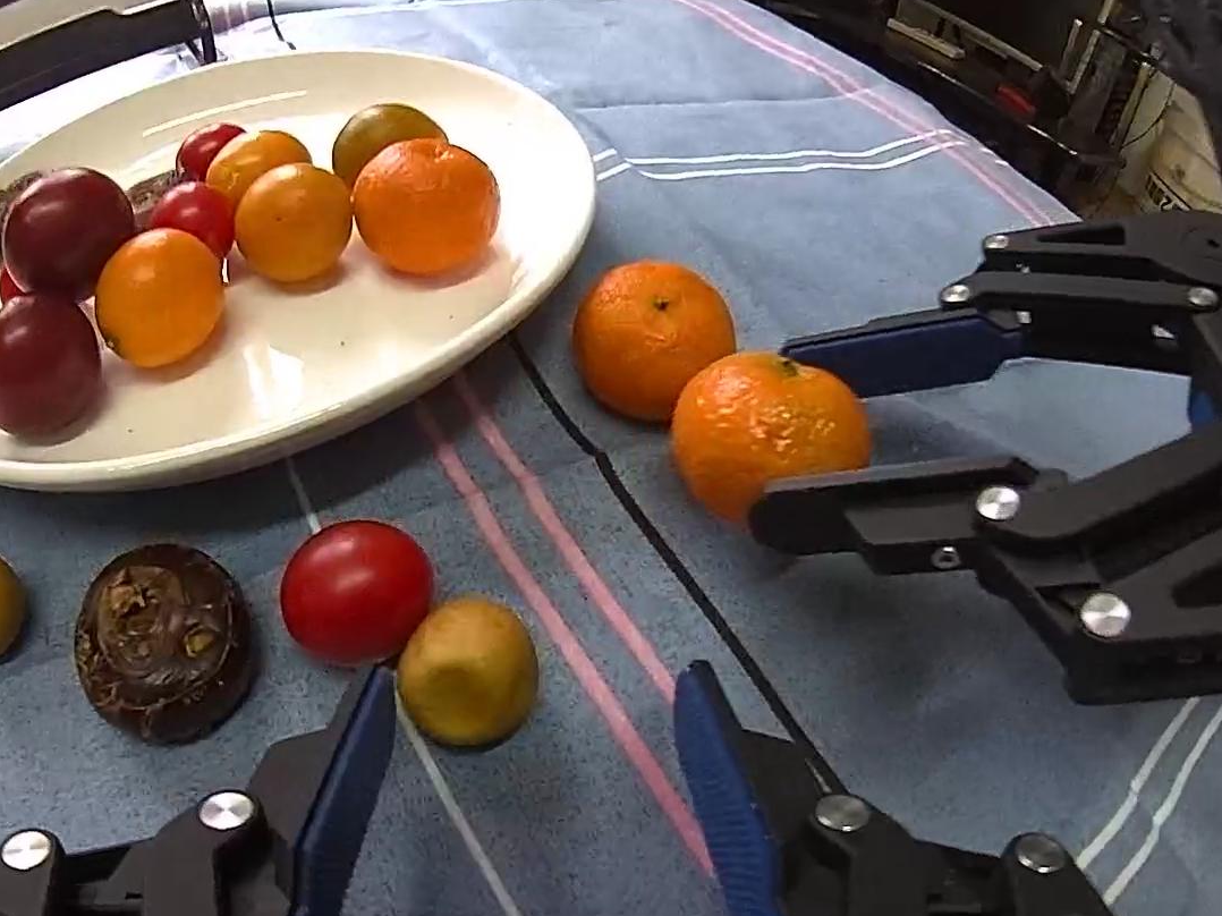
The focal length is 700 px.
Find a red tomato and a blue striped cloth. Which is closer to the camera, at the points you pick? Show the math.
Red tomato: at (357, 591), depth ≈ 12.7 cm
Blue striped cloth: at (938, 213), depth ≈ 28.5 cm
Depths: 12.7 < 28.5
Answer: red tomato
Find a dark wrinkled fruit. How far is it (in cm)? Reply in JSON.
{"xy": [164, 639], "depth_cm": 12.3}
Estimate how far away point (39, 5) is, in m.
0.616
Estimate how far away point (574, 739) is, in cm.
13.6
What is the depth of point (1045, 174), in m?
0.704
